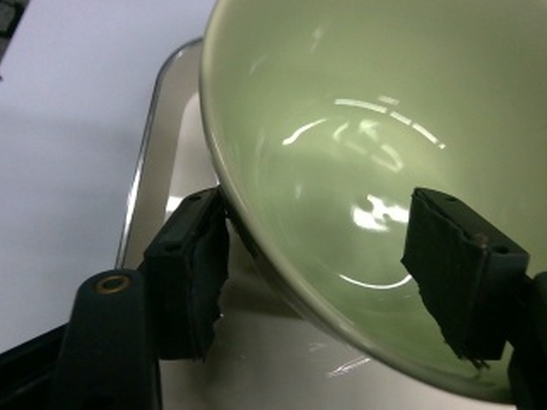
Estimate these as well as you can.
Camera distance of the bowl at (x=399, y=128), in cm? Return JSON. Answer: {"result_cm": 14}
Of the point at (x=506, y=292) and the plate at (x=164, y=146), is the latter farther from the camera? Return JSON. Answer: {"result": true}
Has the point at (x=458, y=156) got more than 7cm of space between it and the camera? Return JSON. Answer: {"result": true}
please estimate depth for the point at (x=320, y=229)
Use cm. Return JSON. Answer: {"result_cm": 13}
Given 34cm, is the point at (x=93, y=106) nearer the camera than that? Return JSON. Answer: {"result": true}
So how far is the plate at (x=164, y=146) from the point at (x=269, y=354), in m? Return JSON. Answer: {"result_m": 0.08}
